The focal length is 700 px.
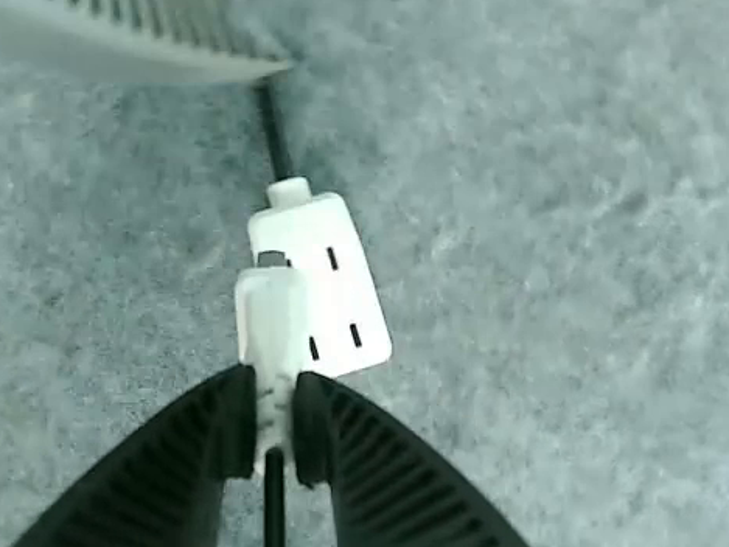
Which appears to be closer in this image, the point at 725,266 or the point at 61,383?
the point at 61,383

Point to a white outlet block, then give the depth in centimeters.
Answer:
(328, 282), 18.6 centimeters

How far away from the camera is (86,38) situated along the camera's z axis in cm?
8.9

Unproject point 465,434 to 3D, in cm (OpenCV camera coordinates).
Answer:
(3.0, 4.7, 21.0)

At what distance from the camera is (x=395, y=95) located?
20.8 cm

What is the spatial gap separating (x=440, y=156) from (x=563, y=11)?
5.8cm

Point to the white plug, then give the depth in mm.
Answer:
(268, 327), 131 mm

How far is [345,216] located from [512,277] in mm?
56

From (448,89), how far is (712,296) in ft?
0.33

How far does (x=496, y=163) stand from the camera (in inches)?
8.30

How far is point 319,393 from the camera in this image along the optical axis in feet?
0.41

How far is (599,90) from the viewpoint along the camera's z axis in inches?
8.50

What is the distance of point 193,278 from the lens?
20.0 cm

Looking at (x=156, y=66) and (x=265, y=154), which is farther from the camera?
(x=265, y=154)

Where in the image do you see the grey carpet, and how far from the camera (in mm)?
(561, 118), 214 mm

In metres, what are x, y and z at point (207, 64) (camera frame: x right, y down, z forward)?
(-0.025, -0.033, 0.109)

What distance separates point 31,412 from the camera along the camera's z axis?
19.5cm

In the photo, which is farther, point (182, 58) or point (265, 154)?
point (265, 154)

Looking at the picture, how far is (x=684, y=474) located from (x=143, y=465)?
17.5cm

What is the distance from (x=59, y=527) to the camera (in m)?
0.09
